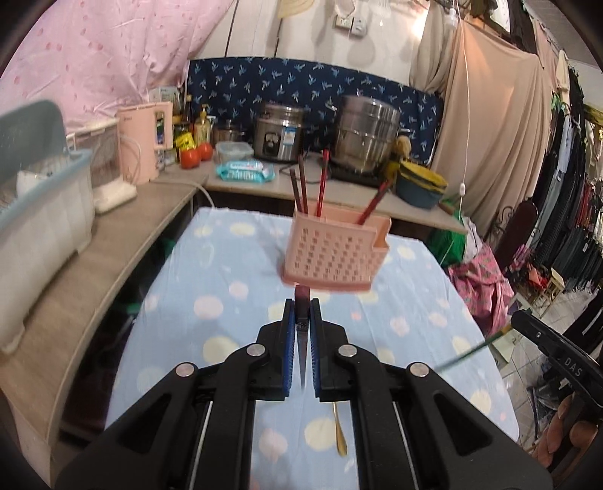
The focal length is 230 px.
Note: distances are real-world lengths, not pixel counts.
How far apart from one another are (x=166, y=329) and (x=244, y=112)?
1171 mm

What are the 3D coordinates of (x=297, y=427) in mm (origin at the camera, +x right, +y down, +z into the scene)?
(-6, 228, 222)

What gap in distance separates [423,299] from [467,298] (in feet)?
2.19

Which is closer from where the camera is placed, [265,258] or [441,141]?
[265,258]

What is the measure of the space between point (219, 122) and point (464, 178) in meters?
1.47

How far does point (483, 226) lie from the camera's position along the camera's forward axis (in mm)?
1138

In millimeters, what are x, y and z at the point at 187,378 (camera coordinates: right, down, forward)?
(-35, 41, 56)

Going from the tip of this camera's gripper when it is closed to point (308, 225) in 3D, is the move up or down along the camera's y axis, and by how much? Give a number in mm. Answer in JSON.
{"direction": "up", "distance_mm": 65}

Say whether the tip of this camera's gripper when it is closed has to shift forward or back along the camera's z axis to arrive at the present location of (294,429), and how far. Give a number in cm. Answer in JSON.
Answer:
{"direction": "forward", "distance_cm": 8.9}

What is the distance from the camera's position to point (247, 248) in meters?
0.48

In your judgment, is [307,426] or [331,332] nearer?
[331,332]

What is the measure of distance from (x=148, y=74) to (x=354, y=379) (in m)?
1.19

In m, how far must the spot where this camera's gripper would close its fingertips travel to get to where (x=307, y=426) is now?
0.22

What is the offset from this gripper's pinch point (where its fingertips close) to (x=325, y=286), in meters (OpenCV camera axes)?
(0.045, 0.045, 0.304)

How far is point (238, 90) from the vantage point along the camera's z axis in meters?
1.00

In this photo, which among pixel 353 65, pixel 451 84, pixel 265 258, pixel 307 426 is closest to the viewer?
pixel 307 426

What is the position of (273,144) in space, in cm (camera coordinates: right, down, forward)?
(-12.2, -41.7, 90.4)

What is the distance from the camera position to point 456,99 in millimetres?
864

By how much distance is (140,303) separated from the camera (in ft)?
1.11

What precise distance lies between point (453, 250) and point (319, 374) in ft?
3.78

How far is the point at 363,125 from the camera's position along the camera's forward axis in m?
0.81

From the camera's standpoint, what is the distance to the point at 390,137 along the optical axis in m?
0.85

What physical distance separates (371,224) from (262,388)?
0.41m

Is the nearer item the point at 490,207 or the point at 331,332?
the point at 331,332

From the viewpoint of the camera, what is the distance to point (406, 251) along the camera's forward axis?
61.6cm

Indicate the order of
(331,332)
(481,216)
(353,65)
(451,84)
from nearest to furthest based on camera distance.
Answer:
(331,332)
(451,84)
(353,65)
(481,216)

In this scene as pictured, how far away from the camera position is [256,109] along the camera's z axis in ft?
3.54
